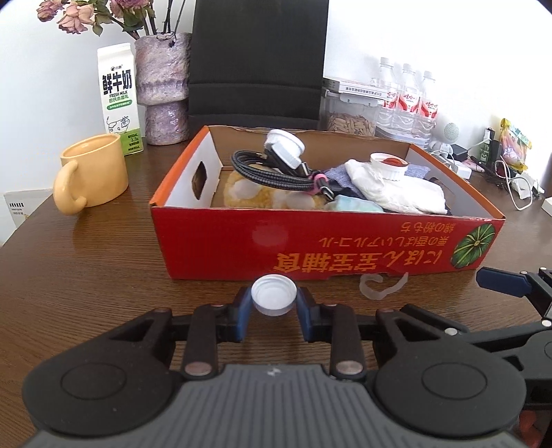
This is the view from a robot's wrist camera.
In camera coordinates, the red cardboard box near (328, 241) has a depth of 18 centimetres.
In this image, the depth of the crumpled white cloth near (397, 190) is roughly 23 centimetres.
From the crumpled white cloth near (397, 190) to the wooden table near (104, 262) it is 29 centimetres.
